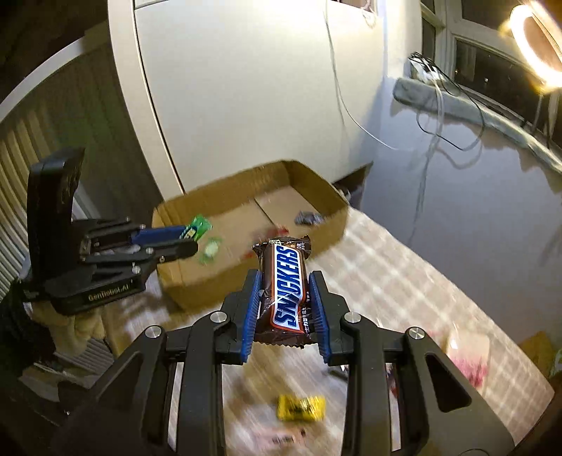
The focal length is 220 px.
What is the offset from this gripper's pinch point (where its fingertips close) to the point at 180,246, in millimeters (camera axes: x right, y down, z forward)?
(-91, -14, 46)

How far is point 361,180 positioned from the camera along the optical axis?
31.35 inches

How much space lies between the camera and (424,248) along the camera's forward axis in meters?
0.67

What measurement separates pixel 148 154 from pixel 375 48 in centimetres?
62.0

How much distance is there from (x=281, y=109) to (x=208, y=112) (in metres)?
0.15

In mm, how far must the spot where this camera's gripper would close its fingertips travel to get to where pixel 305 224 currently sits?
208

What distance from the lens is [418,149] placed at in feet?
1.78

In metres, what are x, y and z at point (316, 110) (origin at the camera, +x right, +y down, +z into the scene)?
(0.078, -0.256, 0.448)

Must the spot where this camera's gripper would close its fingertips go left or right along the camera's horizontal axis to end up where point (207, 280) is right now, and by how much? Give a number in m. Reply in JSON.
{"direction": "left", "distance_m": 0.080}

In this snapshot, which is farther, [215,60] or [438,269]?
[438,269]

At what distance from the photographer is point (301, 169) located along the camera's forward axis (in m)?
0.36

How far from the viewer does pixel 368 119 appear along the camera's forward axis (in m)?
0.57

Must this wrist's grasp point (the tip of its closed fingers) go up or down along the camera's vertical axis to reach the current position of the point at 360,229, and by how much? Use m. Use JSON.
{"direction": "up", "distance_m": 0.024}

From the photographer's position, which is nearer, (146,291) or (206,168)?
(146,291)

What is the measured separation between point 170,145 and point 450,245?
32.09 inches

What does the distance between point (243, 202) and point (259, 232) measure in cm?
7.9

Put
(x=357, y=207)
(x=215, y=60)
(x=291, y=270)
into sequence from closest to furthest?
(x=291, y=270) → (x=215, y=60) → (x=357, y=207)

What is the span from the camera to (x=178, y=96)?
0.878 feet

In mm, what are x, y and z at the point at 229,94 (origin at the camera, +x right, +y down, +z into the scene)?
(-90, -217, 316)

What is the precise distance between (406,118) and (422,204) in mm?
287

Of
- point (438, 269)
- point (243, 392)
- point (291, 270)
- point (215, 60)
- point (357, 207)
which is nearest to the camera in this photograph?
point (291, 270)

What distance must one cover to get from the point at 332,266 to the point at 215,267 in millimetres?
161

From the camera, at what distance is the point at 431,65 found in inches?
16.89

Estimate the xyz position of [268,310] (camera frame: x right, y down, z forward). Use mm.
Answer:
(-7, 42, 94)

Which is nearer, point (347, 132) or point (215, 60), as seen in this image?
point (215, 60)

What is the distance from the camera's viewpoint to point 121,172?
0.36 m

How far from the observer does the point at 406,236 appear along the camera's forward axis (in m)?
0.73
